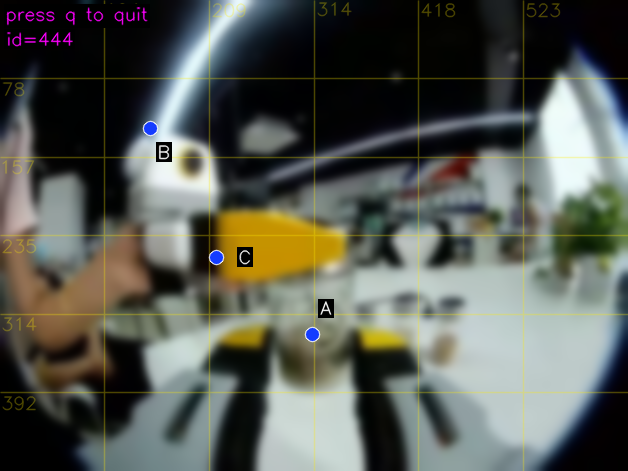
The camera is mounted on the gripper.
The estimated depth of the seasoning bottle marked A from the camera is three inches.
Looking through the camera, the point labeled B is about eighty-two inches away.
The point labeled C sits three inches from the camera.
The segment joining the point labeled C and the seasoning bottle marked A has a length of two inches.
